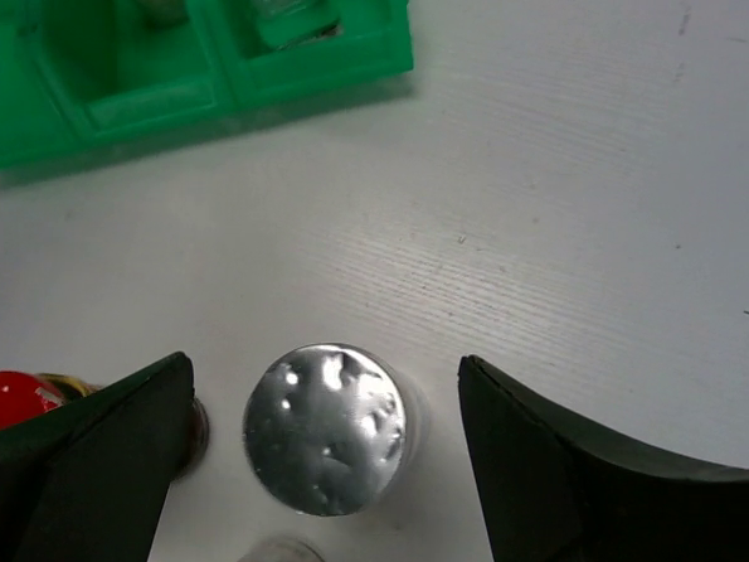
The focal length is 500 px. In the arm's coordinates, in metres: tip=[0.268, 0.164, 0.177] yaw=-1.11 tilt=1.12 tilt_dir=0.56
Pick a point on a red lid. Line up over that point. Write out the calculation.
Red lid: pixel (0, 400)
Going straight down, the gripper lands at: (339, 370)
Offset right in the picture ≈ -0.149 m
Offset up in the picture ≈ -0.010 m
Picture right, in the arm's axes = (cos(yaw), sin(yaw)) = (cos(-1.11), sin(-1.11)) = (0.445, -0.896)
Picture up, in the arm's axes = (-sin(yaw), cos(yaw)) = (0.896, 0.445)
Move = offset right * picture right + offset up * picture up = -0.149 * (0.445, -0.896) + (-0.010) * (0.896, 0.445) = (-0.075, 0.129) m
Goal = tip + move = (0.268, 0.164) + (-0.075, 0.129) = (0.193, 0.293) m
Length of the move = sqrt((-0.075)^2 + 0.129^2) = 0.149 m
Lined up before the move (within 0.02 m)? 0.149 >= 0.02, so no
